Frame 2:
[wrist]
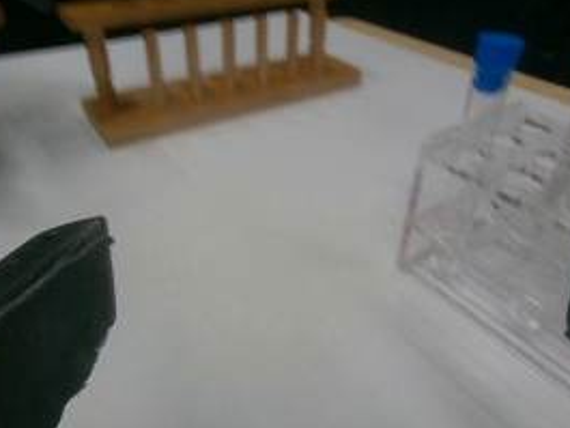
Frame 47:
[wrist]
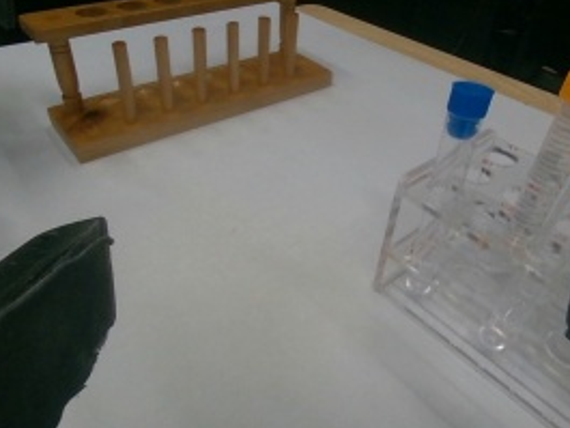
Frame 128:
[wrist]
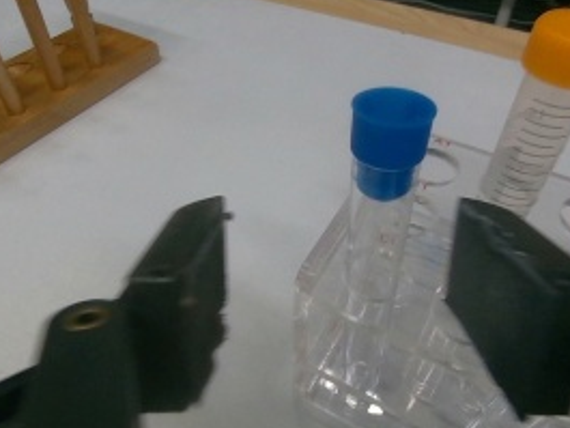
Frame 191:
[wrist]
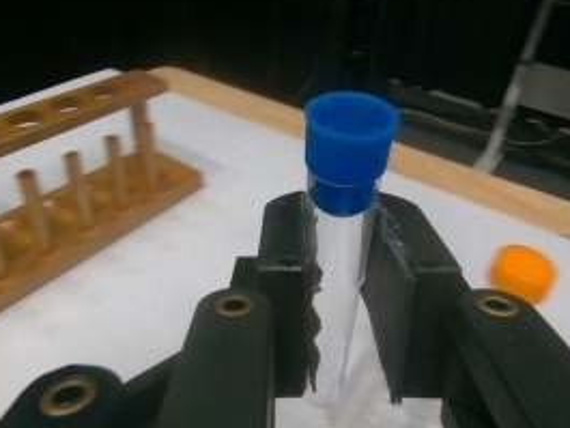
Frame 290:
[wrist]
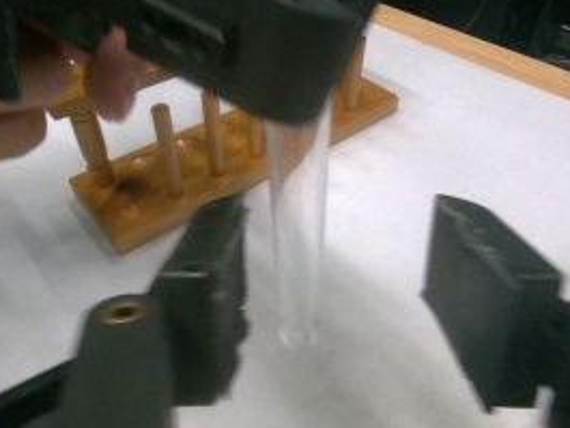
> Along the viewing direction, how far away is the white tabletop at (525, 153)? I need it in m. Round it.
Approximately 0.34 metres.
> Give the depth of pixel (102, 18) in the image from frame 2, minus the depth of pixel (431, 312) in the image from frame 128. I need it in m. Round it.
0.22 metres.
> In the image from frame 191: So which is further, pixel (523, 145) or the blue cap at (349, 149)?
Pixel (523, 145).
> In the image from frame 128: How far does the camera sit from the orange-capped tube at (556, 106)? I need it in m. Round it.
Approximately 0.11 metres.
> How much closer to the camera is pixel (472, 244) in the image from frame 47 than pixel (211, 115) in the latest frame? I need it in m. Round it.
0.06 metres.
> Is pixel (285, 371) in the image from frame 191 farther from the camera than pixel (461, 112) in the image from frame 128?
No.
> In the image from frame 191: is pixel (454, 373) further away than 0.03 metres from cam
Yes.
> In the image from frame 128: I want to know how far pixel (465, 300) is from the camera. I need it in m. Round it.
Approximately 0.09 metres.
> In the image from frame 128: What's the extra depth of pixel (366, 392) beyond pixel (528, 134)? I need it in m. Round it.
Approximately 0.04 metres.
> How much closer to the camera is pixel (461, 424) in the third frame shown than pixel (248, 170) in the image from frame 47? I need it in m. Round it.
0.18 metres.
